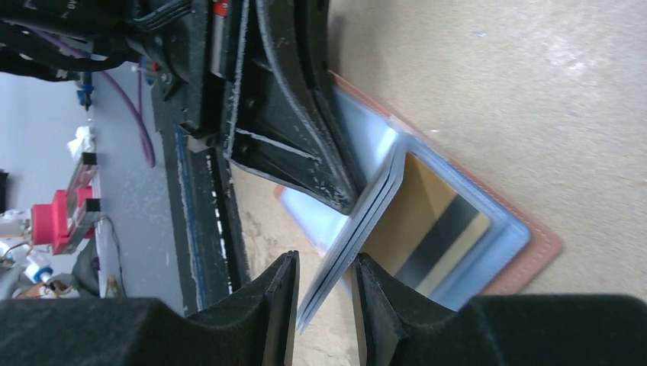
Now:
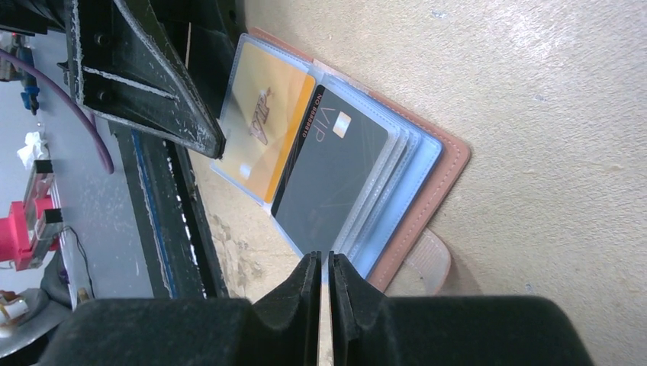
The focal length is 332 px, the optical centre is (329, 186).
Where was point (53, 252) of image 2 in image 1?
[87, 240]
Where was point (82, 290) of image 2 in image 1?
[111, 277]
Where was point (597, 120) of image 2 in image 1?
[628, 137]
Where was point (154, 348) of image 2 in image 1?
on the gripper
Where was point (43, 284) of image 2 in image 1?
[74, 270]
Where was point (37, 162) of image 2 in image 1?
[84, 154]
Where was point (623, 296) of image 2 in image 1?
out of view
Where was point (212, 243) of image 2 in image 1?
[242, 239]
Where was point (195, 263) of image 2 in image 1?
[224, 257]
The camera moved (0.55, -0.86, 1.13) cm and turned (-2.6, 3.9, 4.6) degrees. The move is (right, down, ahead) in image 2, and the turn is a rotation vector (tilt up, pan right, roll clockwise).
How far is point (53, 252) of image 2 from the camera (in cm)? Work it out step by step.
In image 1: (87, 240)
Lens distortion: small
Without the rotation = (87, 240) rotated by (2.6, -3.9, -4.6) degrees = (58, 248)
Shift in x = 58 - 53 = 5 px, too small to triangulate
Depth by eye: about 83.8 cm
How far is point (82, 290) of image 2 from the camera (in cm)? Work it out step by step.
In image 1: (111, 277)
Lens distortion: small
Without the rotation = (111, 277) rotated by (2.6, -3.9, -4.6) degrees = (88, 284)
Shift in x = 88 - 82 = 6 px, too small to triangulate
Depth by eye: about 56.9 cm
